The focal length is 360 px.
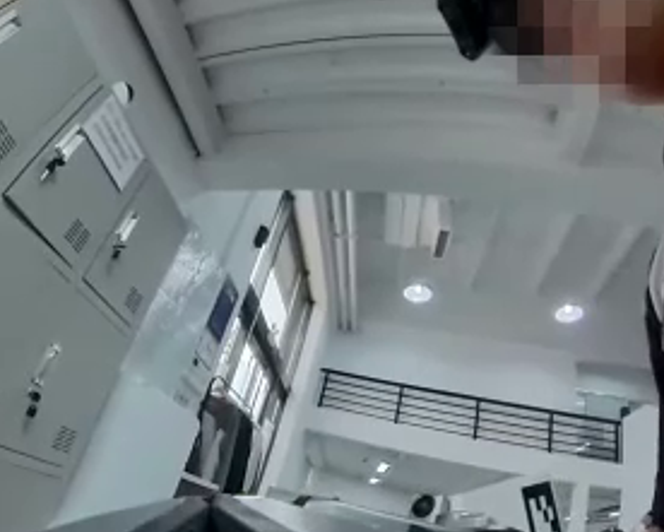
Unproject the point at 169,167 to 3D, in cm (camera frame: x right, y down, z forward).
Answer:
(-85.7, -57.4, 186.2)

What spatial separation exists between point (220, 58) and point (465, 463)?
606.8 centimetres

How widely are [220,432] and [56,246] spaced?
1.985m

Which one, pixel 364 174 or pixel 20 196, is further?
pixel 364 174

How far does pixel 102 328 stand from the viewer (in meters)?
0.826

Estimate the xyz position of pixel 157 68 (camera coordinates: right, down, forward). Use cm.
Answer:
(-83.2, -107.6, 168.3)

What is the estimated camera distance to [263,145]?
2.137 metres

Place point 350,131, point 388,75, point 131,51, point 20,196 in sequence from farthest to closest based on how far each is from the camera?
1. point 350,131
2. point 388,75
3. point 131,51
4. point 20,196

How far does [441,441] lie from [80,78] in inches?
243.35

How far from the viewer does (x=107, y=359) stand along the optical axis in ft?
2.781

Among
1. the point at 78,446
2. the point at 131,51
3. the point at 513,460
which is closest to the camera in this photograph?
the point at 78,446

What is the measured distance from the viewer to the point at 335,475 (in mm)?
5058

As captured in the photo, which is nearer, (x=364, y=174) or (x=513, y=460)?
(x=364, y=174)

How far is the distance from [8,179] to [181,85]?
145.1 cm

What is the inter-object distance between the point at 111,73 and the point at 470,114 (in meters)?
1.739

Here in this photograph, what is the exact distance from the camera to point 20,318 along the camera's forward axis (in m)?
0.569

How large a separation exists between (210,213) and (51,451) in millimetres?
1916

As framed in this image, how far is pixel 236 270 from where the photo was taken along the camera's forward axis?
2.795 meters

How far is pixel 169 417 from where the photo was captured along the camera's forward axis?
1073 mm

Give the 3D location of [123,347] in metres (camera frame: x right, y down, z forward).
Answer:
(-0.599, 0.231, 0.918)

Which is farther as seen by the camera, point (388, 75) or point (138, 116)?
point (388, 75)

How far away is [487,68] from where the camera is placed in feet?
5.692

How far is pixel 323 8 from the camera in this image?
1612 millimetres
